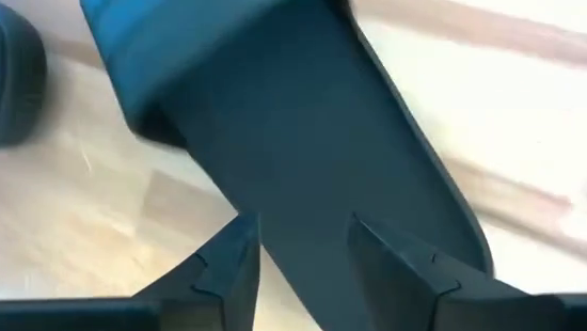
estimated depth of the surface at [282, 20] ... 16 centimetres.
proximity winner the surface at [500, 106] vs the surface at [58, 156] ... The surface at [500, 106].
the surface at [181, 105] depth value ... 17 centimetres.
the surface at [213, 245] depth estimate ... 8 centimetres.
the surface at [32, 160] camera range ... 21 centimetres.
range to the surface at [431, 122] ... 17 centimetres.
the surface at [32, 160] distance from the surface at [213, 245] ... 20 centimetres.
